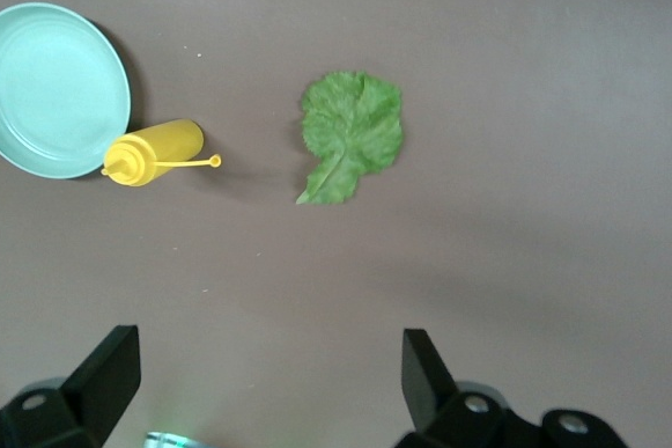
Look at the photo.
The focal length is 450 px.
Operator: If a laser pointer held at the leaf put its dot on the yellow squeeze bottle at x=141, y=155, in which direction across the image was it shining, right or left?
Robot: left
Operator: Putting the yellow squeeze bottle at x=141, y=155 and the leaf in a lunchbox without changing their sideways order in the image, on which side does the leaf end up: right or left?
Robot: right
